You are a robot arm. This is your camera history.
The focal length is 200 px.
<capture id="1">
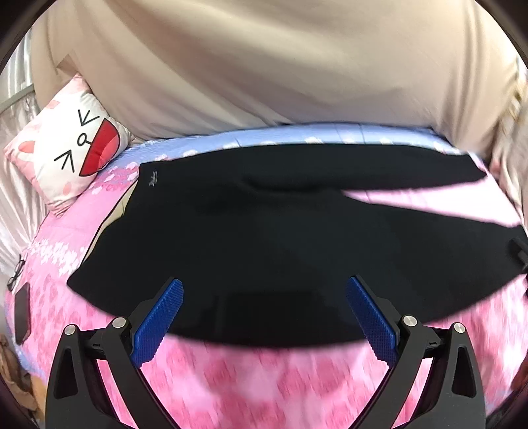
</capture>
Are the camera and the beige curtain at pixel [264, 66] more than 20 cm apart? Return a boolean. True
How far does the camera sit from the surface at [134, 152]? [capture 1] 53.2 cm.
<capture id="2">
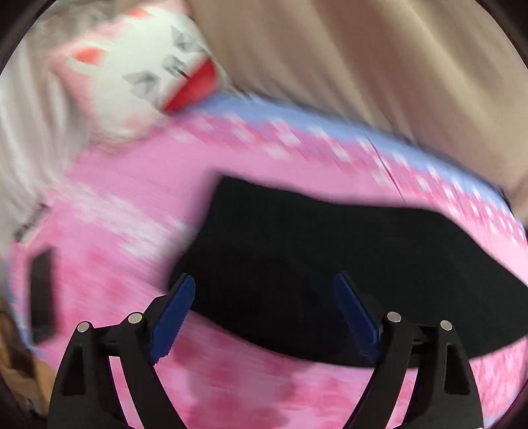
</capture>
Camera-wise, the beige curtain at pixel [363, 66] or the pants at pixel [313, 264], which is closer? The pants.
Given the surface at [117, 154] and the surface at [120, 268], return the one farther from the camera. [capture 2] The surface at [117, 154].
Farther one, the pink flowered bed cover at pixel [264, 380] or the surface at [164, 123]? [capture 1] The surface at [164, 123].
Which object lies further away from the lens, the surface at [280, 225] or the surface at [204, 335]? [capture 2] The surface at [280, 225].
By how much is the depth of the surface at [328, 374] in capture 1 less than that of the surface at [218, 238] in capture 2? 7.9 cm.
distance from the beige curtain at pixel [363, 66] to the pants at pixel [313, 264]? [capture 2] 38.5 cm.
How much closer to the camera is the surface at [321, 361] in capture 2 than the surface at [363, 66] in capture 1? 13.4 cm.
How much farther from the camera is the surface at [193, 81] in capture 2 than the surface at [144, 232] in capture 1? 9.4 cm.
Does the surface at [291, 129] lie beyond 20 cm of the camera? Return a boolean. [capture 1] True
